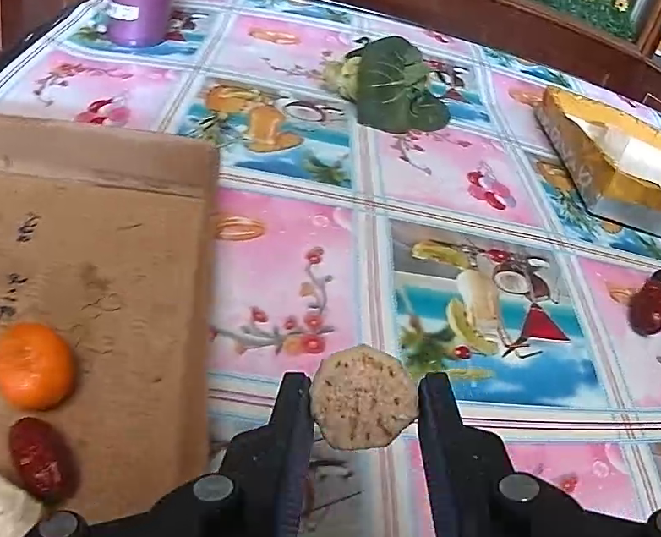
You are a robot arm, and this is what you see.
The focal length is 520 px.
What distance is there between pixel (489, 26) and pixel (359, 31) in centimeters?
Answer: Looks like 88.0 centimeters.
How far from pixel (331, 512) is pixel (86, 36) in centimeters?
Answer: 45.0 centimeters or so.
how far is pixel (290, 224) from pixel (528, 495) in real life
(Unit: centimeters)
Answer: I get 24.5 centimeters.
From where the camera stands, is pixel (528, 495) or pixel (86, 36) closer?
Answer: The nearer one is pixel (528, 495).
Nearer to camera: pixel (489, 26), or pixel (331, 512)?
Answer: Pixel (331, 512), by the look of it.
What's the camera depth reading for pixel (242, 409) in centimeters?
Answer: Close to 21.2 centimeters.
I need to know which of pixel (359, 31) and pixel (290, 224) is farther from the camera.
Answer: Pixel (359, 31) is the farther one.
